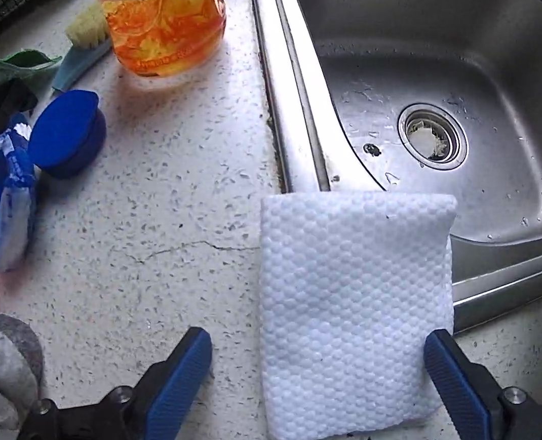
Pick the nearer of the surface at (376,196) and the surface at (460,211). Format: JSON

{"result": "surface at (376,196)"}

Tell me how much more distant the surface at (365,91) is than the surface at (532,290). [centimetres] Format: JSON

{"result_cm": 26.9}

What's the camera depth reading for the surface at (278,299) in centimetres? Format: JSON

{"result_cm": 10.4}

If I'm looking through this camera, how far away is the surface at (530,198) in centimetres? Format: JSON

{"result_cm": 33.5}

Depth of the surface at (268,435) from the viewer in centimetres? Format: JSON

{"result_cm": 10.5}

How far apart are the surface at (268,435) and the surface at (365,91) in real space, point to point in centimetres? Format: JSON

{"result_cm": 40.3}

